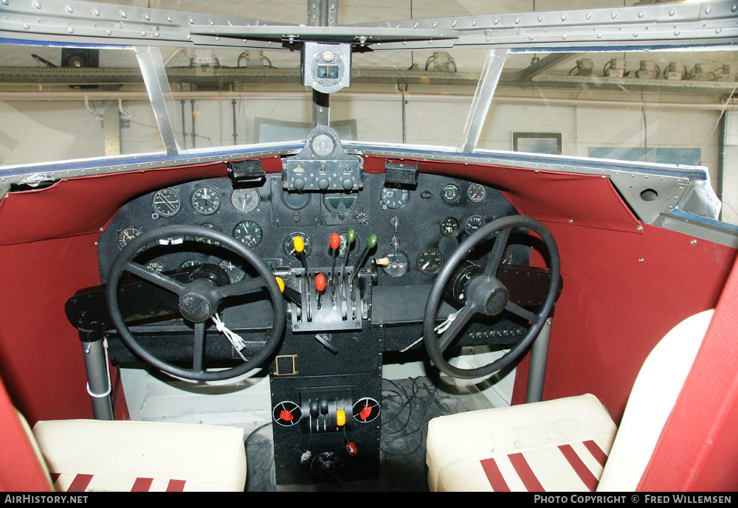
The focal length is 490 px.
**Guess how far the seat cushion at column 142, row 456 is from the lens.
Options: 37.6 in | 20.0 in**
37.6 in

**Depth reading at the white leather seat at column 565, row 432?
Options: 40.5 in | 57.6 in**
40.5 in

